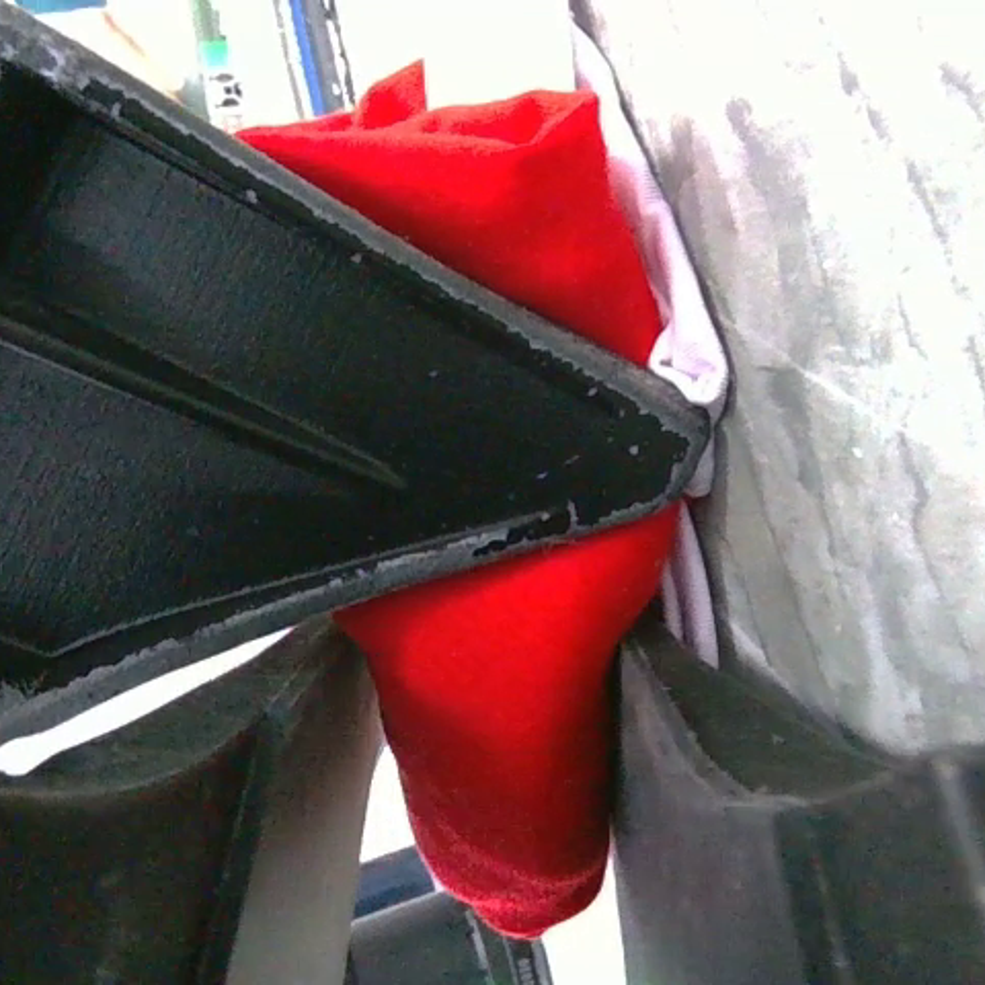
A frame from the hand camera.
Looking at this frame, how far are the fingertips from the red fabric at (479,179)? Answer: About 75mm
